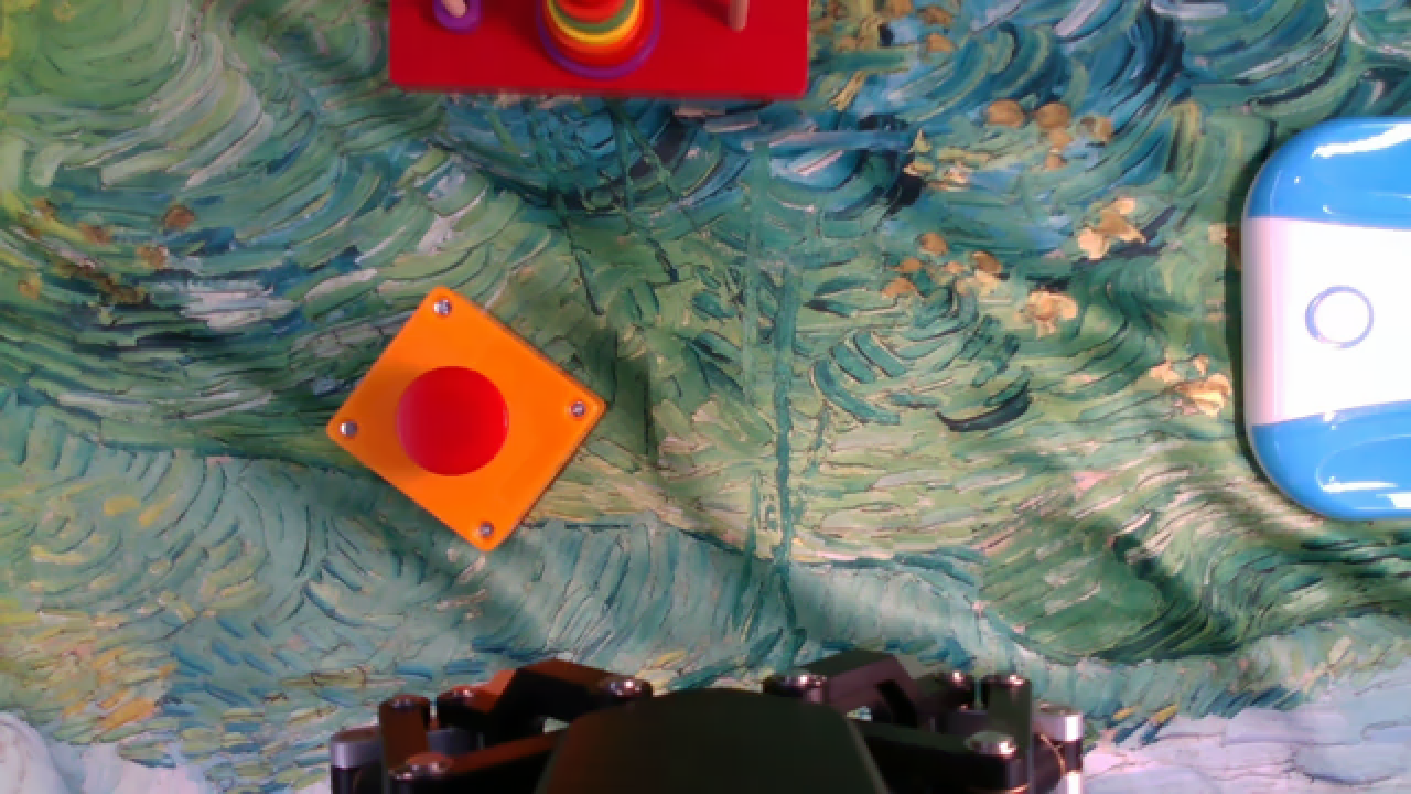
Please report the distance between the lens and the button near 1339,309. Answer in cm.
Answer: approximately 42.0 centimeters
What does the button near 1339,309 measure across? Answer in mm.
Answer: approximately 25 millimeters
